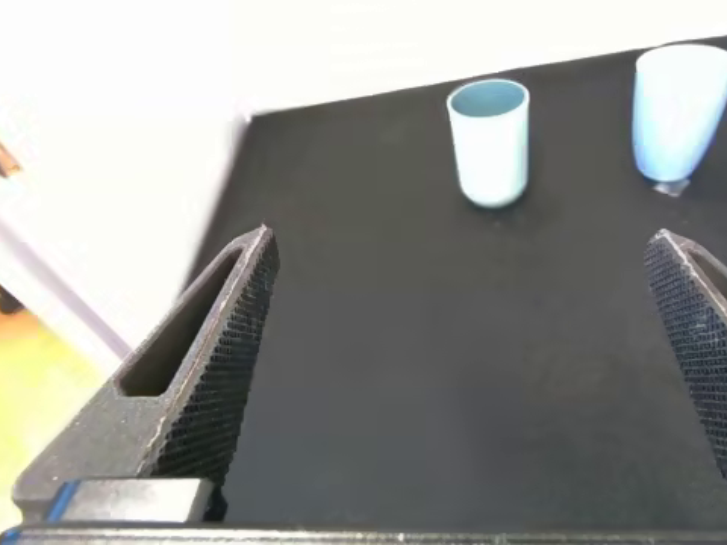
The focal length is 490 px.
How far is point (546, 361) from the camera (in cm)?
35.3
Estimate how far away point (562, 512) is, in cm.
28.2
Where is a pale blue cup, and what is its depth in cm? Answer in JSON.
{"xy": [686, 73], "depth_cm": 43.0}
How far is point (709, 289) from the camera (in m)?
0.098
